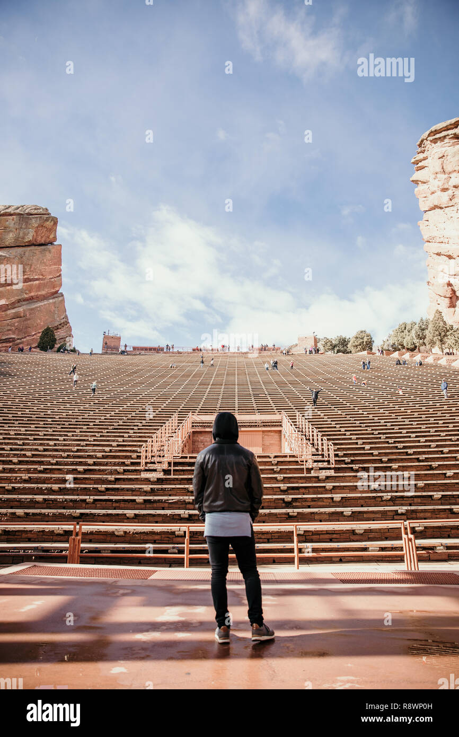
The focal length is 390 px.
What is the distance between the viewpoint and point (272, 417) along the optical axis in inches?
669

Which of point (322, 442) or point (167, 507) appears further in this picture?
point (322, 442)

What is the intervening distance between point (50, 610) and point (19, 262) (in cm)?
7316

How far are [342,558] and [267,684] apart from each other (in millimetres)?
5881

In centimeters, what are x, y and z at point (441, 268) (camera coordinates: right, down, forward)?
(3277, -1554, 5959)

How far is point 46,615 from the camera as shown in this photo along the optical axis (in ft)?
9.74

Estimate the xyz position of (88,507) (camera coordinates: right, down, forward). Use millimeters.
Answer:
(-3158, 3110, 8609)

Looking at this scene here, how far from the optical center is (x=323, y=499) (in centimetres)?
869

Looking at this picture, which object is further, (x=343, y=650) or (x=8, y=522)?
(x=8, y=522)

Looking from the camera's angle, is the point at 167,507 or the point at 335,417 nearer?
the point at 167,507

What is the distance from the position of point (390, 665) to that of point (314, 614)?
3.22 feet

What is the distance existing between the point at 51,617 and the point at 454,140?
245ft

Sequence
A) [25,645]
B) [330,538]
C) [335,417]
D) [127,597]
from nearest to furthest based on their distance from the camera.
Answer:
[25,645]
[127,597]
[330,538]
[335,417]

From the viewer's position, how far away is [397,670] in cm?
208

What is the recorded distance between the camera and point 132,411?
18.8 meters

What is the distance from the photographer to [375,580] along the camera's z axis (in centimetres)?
420

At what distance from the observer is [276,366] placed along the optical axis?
1368 inches

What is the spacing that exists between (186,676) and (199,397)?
20136 millimetres

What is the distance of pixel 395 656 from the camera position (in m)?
2.25

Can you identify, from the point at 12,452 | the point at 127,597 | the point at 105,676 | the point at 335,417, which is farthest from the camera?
the point at 335,417

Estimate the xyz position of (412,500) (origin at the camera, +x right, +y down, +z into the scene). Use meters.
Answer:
(4.08, 2.95, 8.60)

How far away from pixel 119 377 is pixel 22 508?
859 inches

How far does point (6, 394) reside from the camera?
21172 mm
